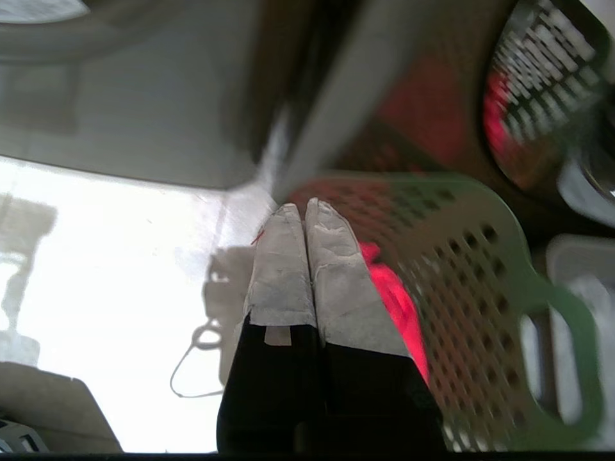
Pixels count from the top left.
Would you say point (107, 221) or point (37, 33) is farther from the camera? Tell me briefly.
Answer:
Point (107, 221) is the farther one.
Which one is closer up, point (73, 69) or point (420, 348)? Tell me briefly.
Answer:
Closer: point (73, 69)
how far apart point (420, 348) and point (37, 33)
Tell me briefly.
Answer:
Somewhere around 0.59 m.
